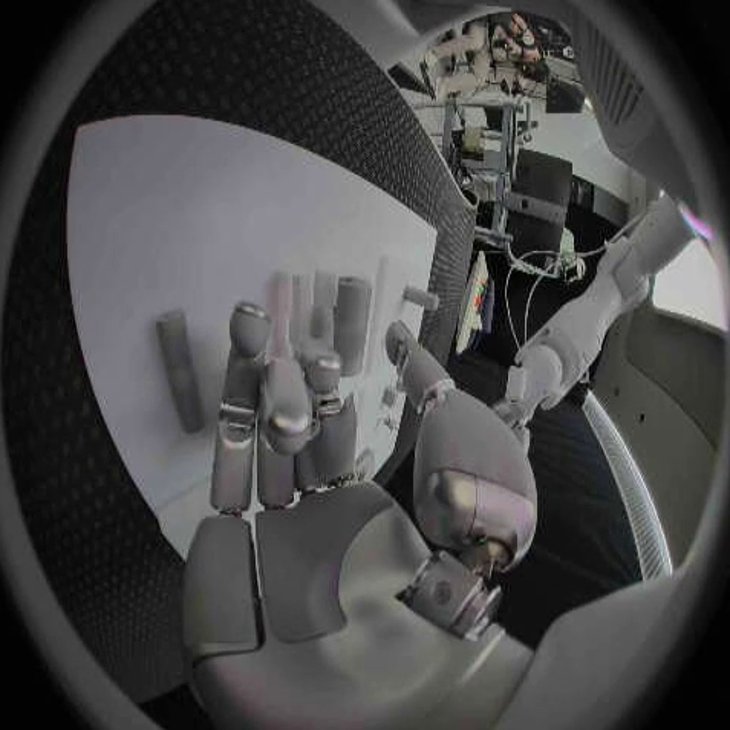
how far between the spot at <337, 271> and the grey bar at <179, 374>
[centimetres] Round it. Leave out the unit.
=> 12
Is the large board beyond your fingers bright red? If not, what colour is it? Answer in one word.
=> White
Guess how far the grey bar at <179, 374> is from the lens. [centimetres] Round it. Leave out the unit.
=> 7
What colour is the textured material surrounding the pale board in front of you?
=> Dark grey or black
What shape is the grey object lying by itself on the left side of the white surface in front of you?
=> It is a long, straight bar shape.
